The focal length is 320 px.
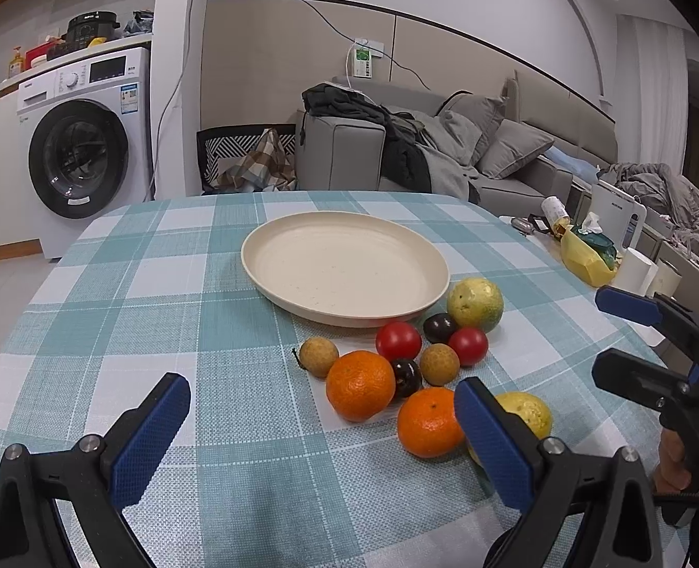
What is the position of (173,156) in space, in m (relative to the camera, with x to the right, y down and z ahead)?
(-0.650, -0.484, 0.981)

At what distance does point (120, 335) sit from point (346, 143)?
35.88 inches

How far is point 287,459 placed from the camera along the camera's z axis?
14.9 cm

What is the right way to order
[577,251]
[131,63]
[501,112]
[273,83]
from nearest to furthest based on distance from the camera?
[577,251], [131,63], [501,112], [273,83]

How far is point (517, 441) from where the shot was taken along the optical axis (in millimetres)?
69

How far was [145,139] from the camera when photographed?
2.915ft

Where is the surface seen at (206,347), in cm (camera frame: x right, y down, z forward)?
(-10.2, 4.6, 20.7)

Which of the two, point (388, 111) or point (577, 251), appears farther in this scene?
point (388, 111)

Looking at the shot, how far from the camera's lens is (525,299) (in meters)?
0.317

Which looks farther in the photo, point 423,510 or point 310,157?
point 310,157

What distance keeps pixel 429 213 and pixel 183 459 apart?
0.480 metres

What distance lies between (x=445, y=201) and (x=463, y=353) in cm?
42.6

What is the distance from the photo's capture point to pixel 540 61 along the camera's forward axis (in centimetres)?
159.0

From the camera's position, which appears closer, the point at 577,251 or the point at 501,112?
the point at 577,251

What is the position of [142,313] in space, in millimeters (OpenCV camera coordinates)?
(-173, 25, 222)

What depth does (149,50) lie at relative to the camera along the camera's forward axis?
726 millimetres

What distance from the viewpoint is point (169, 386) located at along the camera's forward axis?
90 mm

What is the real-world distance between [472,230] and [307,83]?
4.581 feet

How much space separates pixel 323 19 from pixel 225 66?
56.7 centimetres

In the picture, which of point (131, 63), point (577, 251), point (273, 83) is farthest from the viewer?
point (273, 83)

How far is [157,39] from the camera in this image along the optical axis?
0.696 meters

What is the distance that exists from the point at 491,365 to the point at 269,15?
1.743 meters

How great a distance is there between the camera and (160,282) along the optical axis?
0.260 metres
